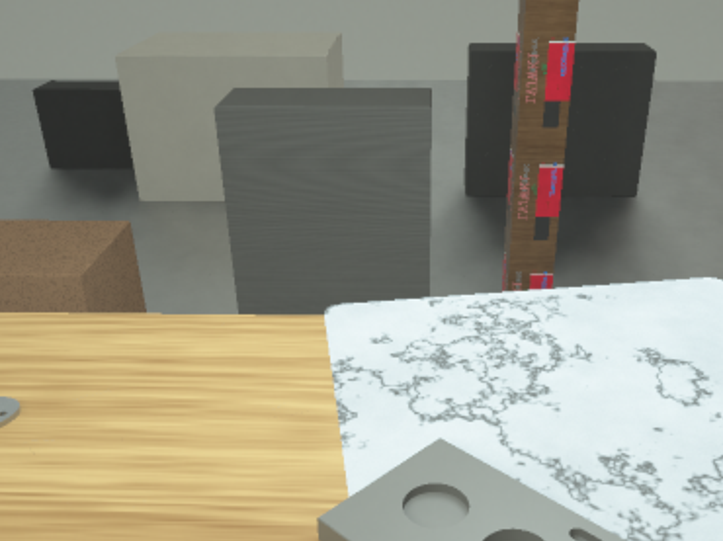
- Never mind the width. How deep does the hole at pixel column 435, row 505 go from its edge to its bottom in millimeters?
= 5
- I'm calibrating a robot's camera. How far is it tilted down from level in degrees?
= 25
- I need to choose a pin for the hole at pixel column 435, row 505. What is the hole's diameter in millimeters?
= 29
